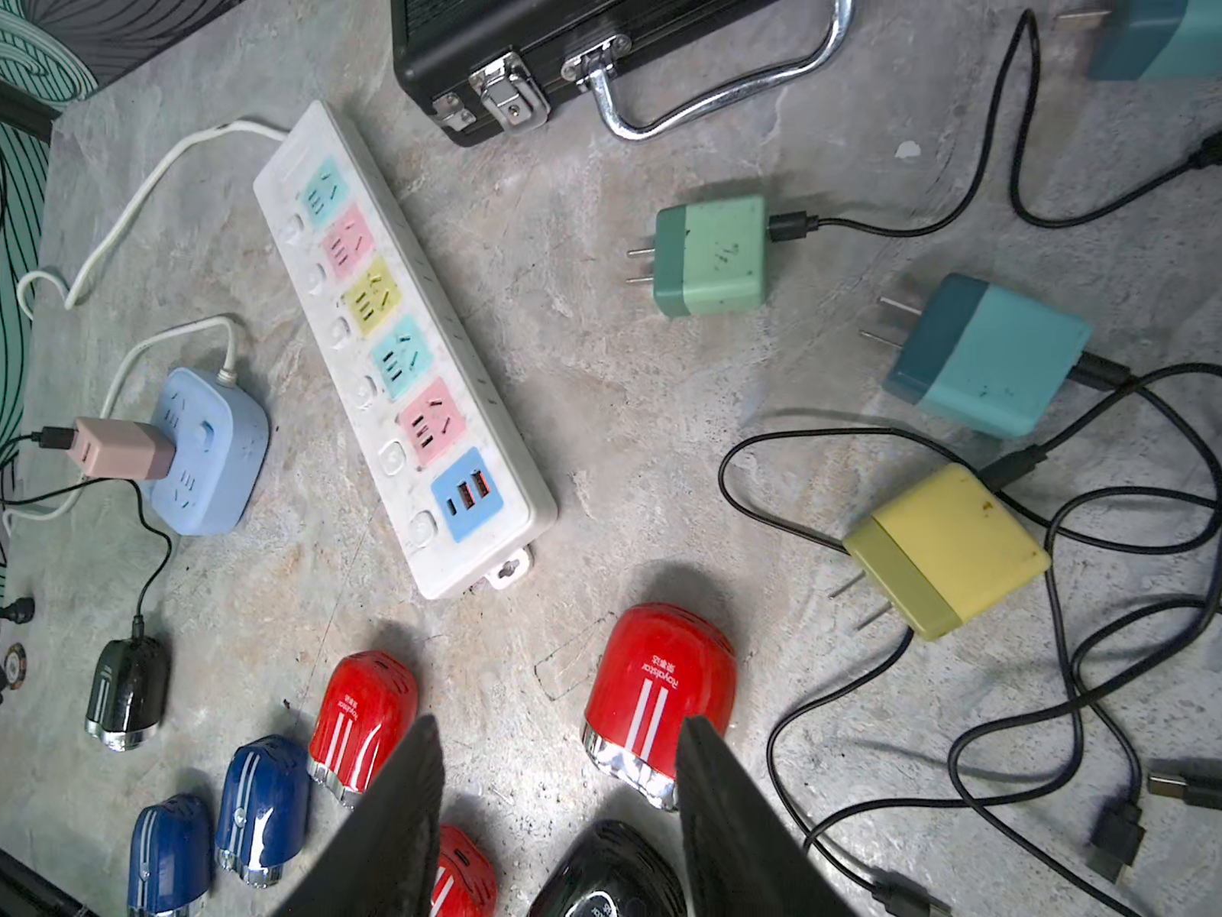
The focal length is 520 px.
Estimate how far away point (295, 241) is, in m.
0.329
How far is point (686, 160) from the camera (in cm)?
25.6
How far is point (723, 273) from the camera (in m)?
0.217
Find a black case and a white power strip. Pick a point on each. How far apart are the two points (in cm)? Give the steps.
Black case: at (448, 36), depth ≈ 24.5 cm
White power strip: at (463, 491), depth ≈ 25.9 cm
Difference across the image ≈ 20.3 cm
Depth difference = 25.9 - 24.5 = 1.4 cm
Straight-line distance = √(difference across the image² + depth difference²) = √(20.3² + 1.4²) = 20.3 cm
